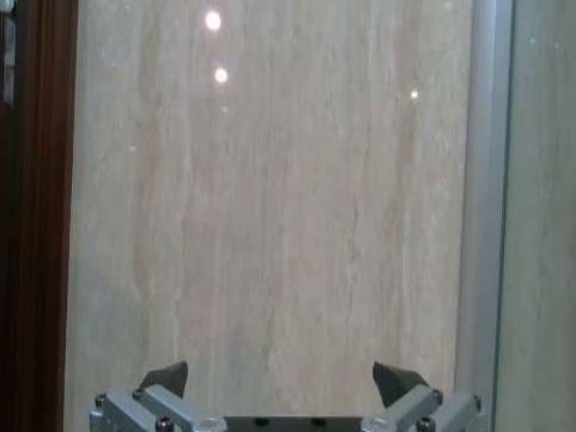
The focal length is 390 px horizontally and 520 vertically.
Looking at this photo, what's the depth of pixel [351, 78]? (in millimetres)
About 527 mm.
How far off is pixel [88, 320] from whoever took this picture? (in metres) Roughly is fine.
0.46 m.
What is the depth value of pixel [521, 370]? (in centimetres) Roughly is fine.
53 cm, roughly.
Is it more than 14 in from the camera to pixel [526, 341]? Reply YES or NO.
YES.
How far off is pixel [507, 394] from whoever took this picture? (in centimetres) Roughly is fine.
It's roughly 52 cm from the lens.
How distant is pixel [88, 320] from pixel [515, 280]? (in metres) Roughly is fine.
My estimate is 0.55 m.
